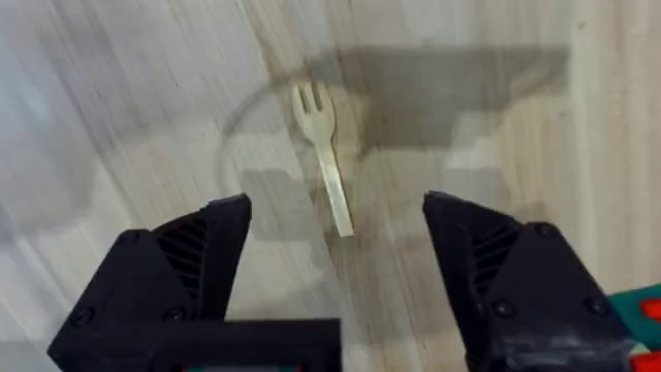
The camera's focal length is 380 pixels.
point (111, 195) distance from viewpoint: 28.1 centimeters
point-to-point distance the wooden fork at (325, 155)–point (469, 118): 9.9 centimeters
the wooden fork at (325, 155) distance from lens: 25.8 centimeters
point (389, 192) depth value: 27.3 centimeters
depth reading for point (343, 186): 27.2 centimeters
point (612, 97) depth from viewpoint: 24.5 centimeters
